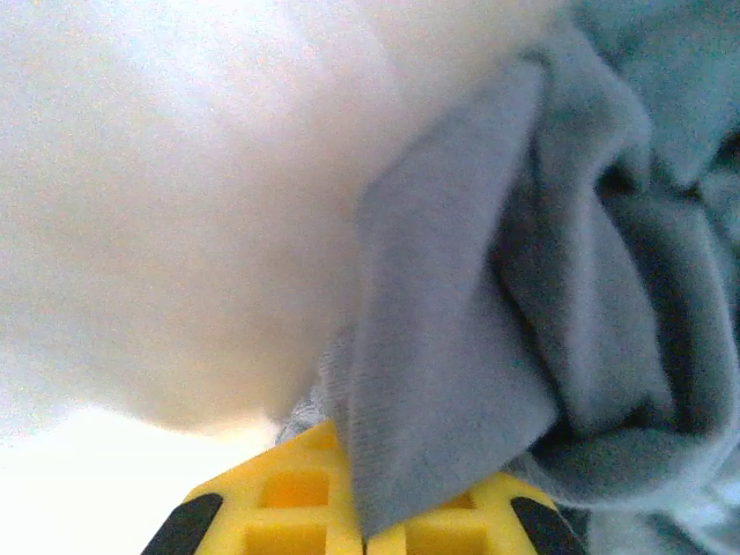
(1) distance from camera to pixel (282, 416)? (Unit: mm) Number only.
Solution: 99
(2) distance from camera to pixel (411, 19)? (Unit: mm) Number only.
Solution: 81
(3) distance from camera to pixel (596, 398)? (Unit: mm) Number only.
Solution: 85
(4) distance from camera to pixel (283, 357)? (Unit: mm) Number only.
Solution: 93
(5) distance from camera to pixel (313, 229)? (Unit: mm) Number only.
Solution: 86
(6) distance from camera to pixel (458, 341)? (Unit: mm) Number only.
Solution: 78
